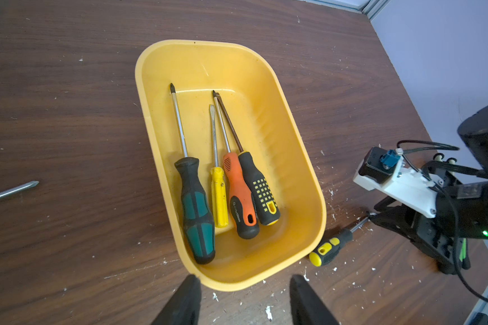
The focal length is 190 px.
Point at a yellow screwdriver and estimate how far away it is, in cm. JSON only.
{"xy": [219, 199], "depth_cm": 22.0}
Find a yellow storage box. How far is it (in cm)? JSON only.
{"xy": [202, 66], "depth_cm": 25.1}
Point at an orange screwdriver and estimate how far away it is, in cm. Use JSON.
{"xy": [241, 201], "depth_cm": 21.8}
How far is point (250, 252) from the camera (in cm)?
22.6
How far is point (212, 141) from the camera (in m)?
0.258
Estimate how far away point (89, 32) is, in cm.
24.8
